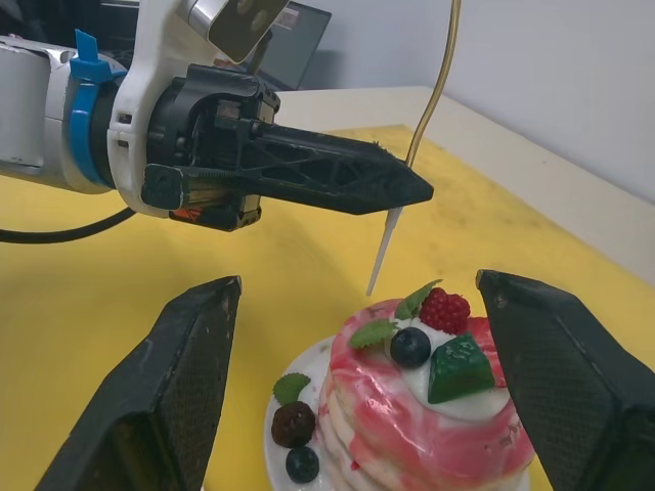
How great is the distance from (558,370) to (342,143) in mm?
107

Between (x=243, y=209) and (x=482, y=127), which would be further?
(x=482, y=127)

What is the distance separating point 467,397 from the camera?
132 mm

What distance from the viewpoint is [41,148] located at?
0.533 feet

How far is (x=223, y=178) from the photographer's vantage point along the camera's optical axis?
0.14 metres

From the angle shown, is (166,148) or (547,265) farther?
(547,265)

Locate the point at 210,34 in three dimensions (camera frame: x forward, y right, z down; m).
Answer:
(0.147, -0.044, -0.077)

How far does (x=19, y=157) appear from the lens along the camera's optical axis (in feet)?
0.54

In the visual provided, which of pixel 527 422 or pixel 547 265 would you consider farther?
pixel 547 265

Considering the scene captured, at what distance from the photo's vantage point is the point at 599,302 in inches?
12.08

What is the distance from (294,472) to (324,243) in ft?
0.59

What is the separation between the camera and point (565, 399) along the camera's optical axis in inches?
2.64

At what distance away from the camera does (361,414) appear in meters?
0.14

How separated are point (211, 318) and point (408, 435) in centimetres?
8.7

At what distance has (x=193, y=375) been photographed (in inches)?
2.75

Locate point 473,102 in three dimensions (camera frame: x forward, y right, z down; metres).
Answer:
(0.698, 0.254, -0.244)

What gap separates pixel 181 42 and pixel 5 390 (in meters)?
0.18
